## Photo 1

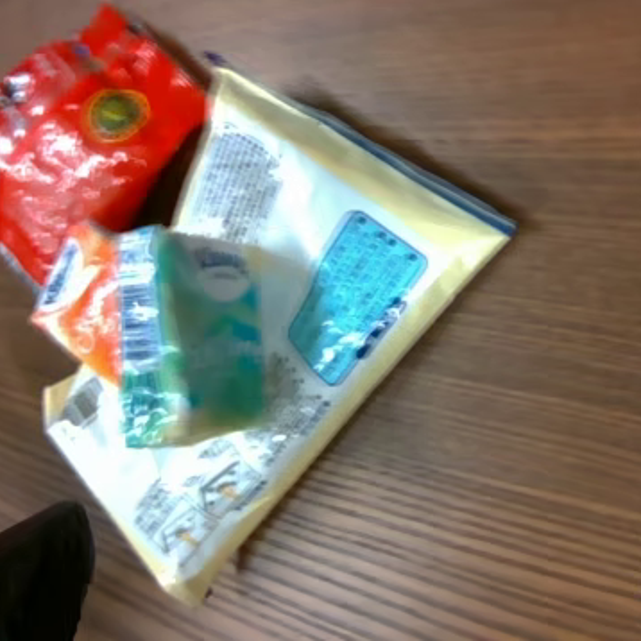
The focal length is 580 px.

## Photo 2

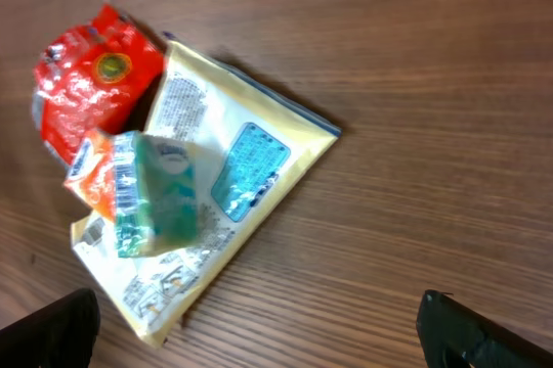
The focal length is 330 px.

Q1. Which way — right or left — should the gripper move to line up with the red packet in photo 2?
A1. left

